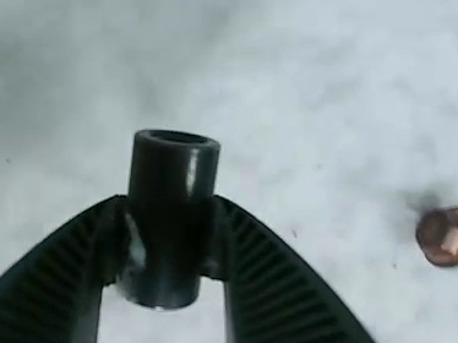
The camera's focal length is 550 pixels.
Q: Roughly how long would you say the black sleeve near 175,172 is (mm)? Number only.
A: 40
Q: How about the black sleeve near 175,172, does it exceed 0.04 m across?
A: no
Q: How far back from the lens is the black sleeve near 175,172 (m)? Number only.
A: 0.118
